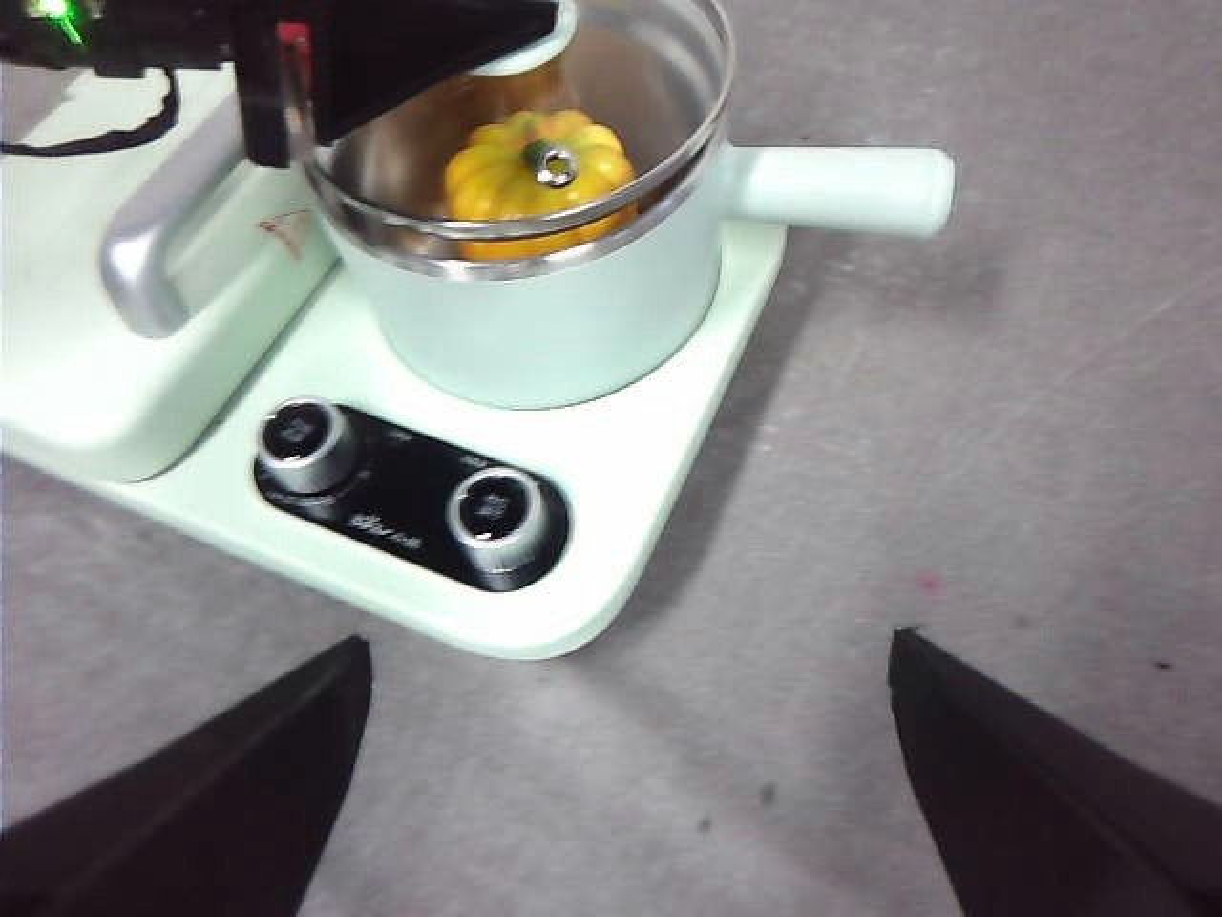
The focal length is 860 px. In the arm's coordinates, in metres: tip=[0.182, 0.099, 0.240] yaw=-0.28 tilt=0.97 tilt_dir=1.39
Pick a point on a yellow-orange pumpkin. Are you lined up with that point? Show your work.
Yellow-orange pumpkin: at (506, 182)
Spot straight below the gripper: (708, 890)
Gap right in the image ~ -0.063 m
Gap up in the image ~ 0.237 m
Image right, in the arm's axes = (cos(yaw), sin(yaw)) = (cos(-0.28), sin(-0.28)) = (0.961, -0.276)
Image up, in the arm's axes = (-sin(yaw), cos(yaw)) = (0.276, 0.961)
Move = gap right * image right + gap up * image up = -0.063 * (0.961, -0.276) + 0.237 * (0.276, 0.961) = (0.005, 0.245) m
New position = tip + move = (0.182, 0.099) + (0.005, 0.245) = (0.187, 0.344) m
Length of the move = sqrt(0.005**2 + 0.245**2) = 0.245 m
Lined up (within 0.02 m)? 0.245 >= 0.02, so no
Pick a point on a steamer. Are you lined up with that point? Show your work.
Steamer: at (554, 316)
Spot straight below the gripper: (708, 890)
Gap right in the image ~ -0.040 m
Gap up in the image ~ 0.165 m
Image right, in the arm's axes = (cos(yaw), sin(yaw)) = (cos(-0.28), sin(-0.28)) = (0.961, -0.276)
Image up, in the arm's axes = (-sin(yaw), cos(yaw)) = (0.276, 0.961)
Move = gap right * image right + gap up * image up = -0.040 * (0.961, -0.276) + 0.165 * (0.276, 0.961) = (0.007, 0.170) m
New position = tip + move = (0.182, 0.099) + (0.007, 0.170) = (0.189, 0.269) m
Length of the move = sqrt(0.007**2 + 0.170**2) = 0.170 m
Lined up (within 0.02 m)? 0.170 >= 0.02, so no
